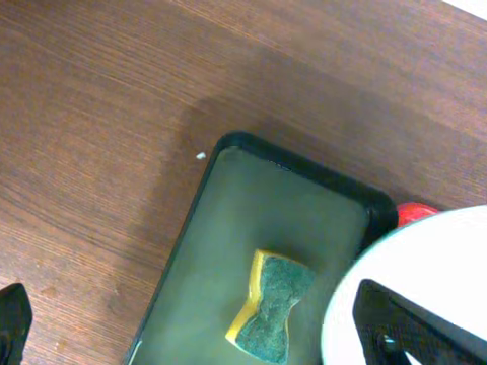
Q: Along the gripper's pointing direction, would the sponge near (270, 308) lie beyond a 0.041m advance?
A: yep
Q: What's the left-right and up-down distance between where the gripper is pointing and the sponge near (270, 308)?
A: right 0.042m, down 0.069m
